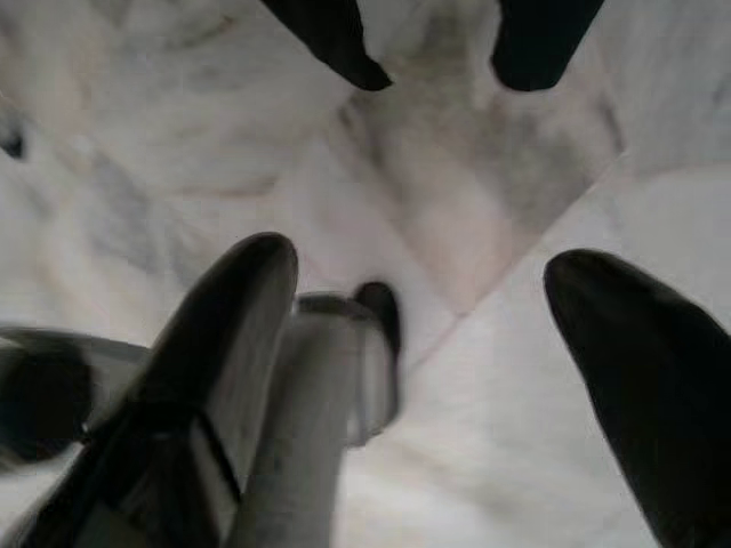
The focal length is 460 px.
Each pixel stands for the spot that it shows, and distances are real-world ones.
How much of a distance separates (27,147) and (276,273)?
0.83 m

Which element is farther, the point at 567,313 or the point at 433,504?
the point at 433,504

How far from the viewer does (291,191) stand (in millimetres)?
626

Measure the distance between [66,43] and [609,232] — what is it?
845mm

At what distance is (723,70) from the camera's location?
531mm

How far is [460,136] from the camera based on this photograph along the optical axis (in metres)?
0.58

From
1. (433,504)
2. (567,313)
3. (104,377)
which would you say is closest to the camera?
(567,313)

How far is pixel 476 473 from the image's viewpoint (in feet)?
2.04

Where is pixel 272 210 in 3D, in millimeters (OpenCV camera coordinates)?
(-126, -83, 633)

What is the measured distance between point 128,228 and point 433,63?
48.9 centimetres

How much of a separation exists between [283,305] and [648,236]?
0.60m

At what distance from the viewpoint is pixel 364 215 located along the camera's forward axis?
612 mm

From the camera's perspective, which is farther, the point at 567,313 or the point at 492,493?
the point at 492,493

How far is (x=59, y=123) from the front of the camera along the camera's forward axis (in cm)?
70.7

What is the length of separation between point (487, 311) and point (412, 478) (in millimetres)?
256

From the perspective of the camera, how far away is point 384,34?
1.926ft

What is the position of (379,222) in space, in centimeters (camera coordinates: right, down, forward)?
(2.1, -6.5, 61.0)

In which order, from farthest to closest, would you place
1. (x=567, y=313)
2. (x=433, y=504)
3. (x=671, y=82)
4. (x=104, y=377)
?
(x=433, y=504), (x=671, y=82), (x=104, y=377), (x=567, y=313)

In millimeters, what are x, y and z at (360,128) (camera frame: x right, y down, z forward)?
(-5, -188, 603)

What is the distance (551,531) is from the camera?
0.61m

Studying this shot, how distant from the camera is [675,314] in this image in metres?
0.07

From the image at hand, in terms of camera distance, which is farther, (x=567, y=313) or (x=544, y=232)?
(x=544, y=232)

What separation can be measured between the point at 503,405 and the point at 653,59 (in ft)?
1.52
